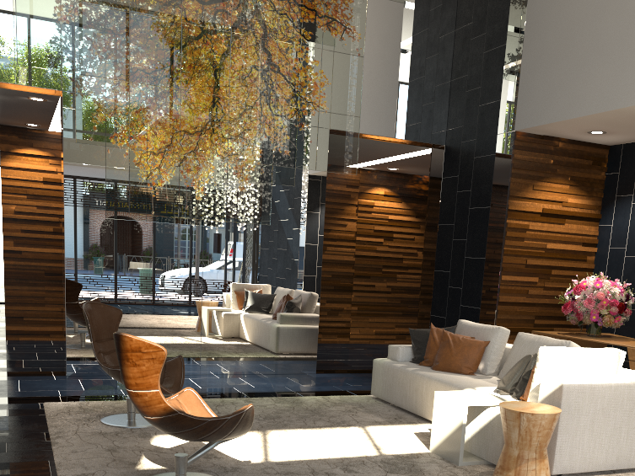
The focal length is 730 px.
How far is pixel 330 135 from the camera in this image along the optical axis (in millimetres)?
7685

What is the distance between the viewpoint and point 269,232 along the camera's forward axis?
8.40m

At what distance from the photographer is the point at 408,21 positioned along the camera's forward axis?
9057mm

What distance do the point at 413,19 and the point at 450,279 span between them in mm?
2972

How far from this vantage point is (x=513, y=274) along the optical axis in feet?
26.3

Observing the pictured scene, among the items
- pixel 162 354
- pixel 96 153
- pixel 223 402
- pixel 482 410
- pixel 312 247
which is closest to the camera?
pixel 162 354

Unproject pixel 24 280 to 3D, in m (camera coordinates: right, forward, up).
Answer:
(-3.98, 10.18, -0.60)

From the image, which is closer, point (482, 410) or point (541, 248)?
point (482, 410)

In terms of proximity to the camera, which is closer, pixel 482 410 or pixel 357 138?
pixel 482 410

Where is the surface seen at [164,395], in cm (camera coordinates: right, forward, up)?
(-118, 553, -120)

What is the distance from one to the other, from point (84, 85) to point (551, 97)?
4341mm

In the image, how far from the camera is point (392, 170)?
1210cm

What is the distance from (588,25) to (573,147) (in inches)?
59.3

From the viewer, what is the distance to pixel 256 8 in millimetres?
7414

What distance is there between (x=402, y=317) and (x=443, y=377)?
6.25 m

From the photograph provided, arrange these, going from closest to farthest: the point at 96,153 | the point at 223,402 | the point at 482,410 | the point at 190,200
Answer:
1. the point at 482,410
2. the point at 223,402
3. the point at 190,200
4. the point at 96,153

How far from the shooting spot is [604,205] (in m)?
8.41

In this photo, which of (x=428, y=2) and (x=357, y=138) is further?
(x=428, y=2)

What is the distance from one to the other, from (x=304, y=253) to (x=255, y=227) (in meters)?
0.64

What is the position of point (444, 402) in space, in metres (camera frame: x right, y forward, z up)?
(0.91, 5.07, -1.16)

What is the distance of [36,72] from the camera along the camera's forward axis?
7552 mm

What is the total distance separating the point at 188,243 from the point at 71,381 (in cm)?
190

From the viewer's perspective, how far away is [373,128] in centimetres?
889
